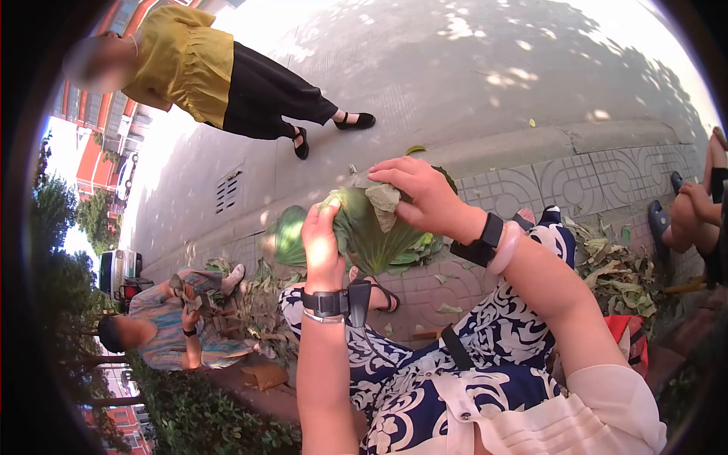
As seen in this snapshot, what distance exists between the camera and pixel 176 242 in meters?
1.904

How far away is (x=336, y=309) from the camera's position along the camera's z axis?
315 mm

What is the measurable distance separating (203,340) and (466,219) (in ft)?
4.037

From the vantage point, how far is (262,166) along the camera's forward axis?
1414mm

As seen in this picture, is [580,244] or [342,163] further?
[342,163]

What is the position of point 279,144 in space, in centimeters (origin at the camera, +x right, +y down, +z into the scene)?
(-71.1, -61.0, 136.7)

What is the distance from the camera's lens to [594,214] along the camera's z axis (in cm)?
61.5

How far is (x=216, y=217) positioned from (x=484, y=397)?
2100mm

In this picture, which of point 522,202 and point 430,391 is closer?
point 430,391

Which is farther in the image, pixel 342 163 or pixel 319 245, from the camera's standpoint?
pixel 342 163

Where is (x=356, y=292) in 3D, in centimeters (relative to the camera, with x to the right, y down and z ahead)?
(-4.1, 8.4, 32.6)

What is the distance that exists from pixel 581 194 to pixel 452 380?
0.845 m

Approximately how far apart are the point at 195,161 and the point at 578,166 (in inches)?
128.84

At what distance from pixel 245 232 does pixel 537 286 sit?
1.531 meters

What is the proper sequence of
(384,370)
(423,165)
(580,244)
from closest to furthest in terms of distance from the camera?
1. (423,165)
2. (384,370)
3. (580,244)

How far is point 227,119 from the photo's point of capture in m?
0.744

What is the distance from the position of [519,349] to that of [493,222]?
245 millimetres

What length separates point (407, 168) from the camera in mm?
300

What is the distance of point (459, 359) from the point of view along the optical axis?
1.287 ft

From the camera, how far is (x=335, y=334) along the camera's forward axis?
0.308 m

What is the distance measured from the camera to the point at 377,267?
1.625ft

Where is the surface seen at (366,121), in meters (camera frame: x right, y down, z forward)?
(-0.097, -0.578, 1.084)

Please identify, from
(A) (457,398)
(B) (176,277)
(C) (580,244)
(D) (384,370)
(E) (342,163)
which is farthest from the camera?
(E) (342,163)
